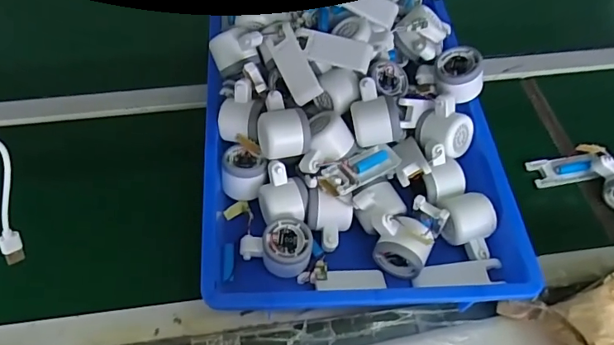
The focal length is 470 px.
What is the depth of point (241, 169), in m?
0.584
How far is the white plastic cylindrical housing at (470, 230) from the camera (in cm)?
56.6
